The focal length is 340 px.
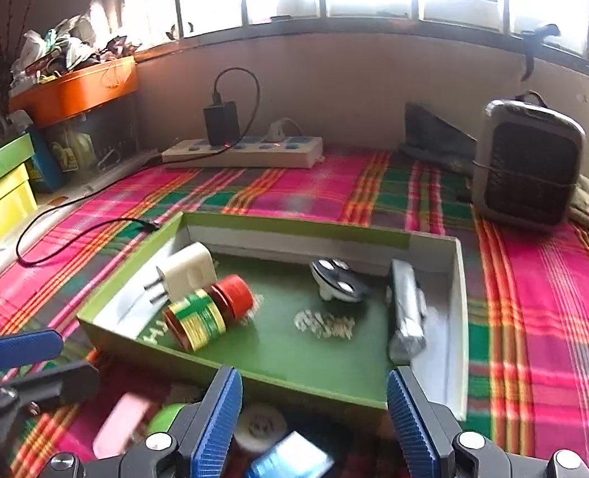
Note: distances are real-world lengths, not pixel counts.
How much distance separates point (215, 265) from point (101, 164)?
467 mm

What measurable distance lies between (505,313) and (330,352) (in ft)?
0.45

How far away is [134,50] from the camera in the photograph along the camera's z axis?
1.834 ft

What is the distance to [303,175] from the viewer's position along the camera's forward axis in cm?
45.6

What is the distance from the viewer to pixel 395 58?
45.3cm

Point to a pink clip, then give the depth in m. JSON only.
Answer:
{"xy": [121, 424], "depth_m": 0.146}

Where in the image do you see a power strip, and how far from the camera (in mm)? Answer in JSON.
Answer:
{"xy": [247, 151], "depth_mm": 492}

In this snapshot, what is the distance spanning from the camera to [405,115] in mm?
485

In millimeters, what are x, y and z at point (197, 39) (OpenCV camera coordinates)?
(-181, -379, 546)

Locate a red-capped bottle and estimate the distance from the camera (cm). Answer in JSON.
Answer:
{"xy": [208, 313], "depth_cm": 20.4}

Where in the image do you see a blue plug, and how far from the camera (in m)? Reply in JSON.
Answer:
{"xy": [289, 472], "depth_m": 0.118}

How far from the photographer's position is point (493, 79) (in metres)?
0.41

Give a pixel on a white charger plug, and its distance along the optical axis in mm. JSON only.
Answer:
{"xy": [188, 271], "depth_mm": 246}

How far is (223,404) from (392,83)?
0.51 m

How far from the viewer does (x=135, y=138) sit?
66.6 cm

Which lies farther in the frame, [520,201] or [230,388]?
[520,201]

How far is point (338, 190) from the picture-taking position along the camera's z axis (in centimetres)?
40.9

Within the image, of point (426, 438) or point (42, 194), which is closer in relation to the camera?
point (426, 438)

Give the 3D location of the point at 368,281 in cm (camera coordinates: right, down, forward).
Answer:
(5.7, 3.2, 25.7)

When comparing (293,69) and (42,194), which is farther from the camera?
(42,194)

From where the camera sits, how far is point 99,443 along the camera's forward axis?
0.442 ft

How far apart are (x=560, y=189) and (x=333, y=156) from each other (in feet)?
1.07

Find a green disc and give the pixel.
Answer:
[166, 419]
